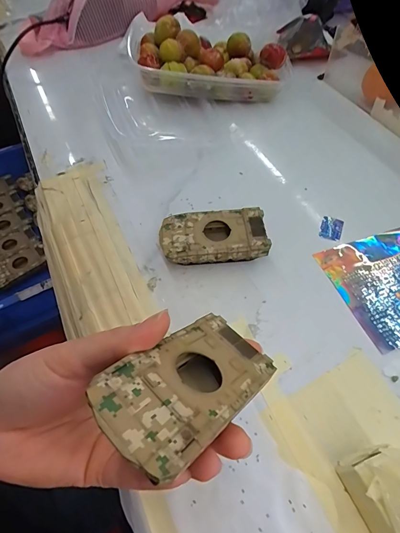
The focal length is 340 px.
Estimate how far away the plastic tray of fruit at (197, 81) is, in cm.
46.0
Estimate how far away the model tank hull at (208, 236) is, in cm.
32.4
